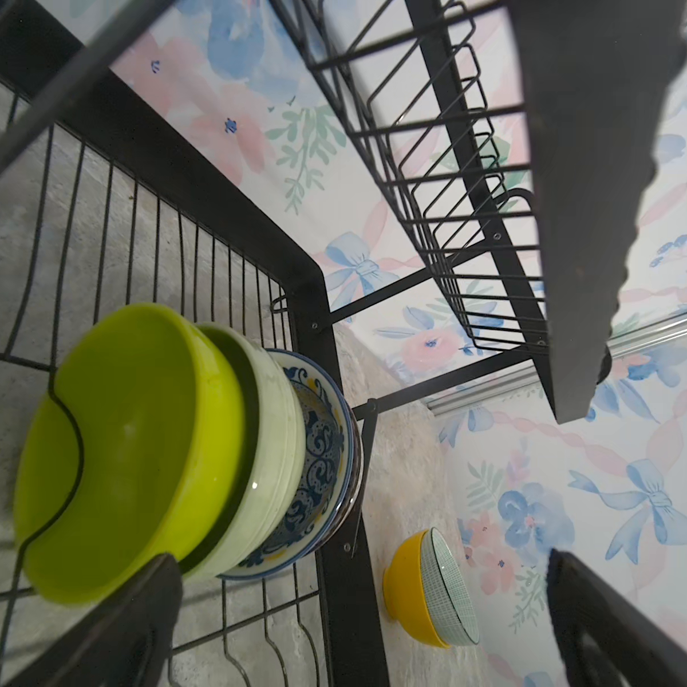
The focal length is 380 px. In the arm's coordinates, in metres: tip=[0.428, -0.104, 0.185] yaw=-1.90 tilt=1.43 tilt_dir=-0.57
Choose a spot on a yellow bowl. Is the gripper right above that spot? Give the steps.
Yellow bowl: pixel (410, 588)
Spot straight below the gripper: (12, 650)
Gap right in the image ~ 0.311 m
Gap up in the image ~ 0.098 m
Image right, in the arm's axes = (cos(yaw), sin(yaw)) = (cos(-1.90), sin(-1.90)) = (-0.323, -0.946)
Image up, in the arm's axes = (-sin(yaw), cos(yaw)) = (0.946, -0.323)
Move = gap right * image right + gap up * image up = 0.311 * (-0.323, -0.946) + 0.098 * (0.946, -0.323) = (-0.008, -0.326) m
Goal = tip + move = (0.428, -0.104) + (-0.008, -0.326) = (0.420, -0.430) m
Length of the move = sqrt((-0.008)**2 + (-0.326)**2) = 0.326 m
Lined up (within 0.02 m)? 0.326 >= 0.02, so no
